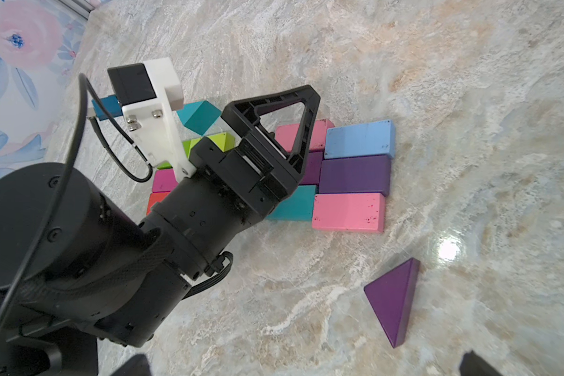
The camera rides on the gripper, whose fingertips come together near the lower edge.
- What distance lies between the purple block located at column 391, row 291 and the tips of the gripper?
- 13.6 centimeters
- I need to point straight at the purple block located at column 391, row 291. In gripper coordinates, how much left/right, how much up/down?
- 5.5 centimeters right, then 6.8 centimeters down
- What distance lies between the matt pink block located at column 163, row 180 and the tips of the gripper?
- 36.4 centimeters
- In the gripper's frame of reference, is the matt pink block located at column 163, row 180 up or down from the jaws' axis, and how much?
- 8.0 centimeters down
